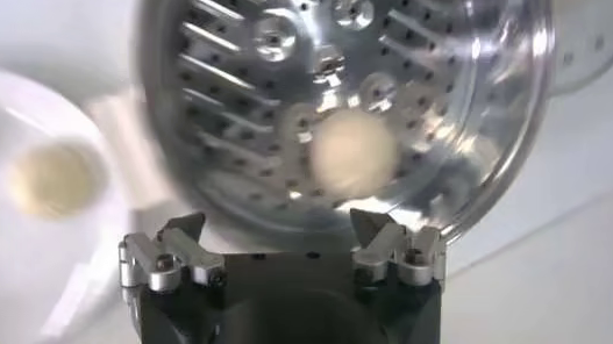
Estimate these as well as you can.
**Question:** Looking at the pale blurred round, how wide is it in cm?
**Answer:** Something like 7.0 cm.

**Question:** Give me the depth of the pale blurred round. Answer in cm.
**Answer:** Close to 29.2 cm.

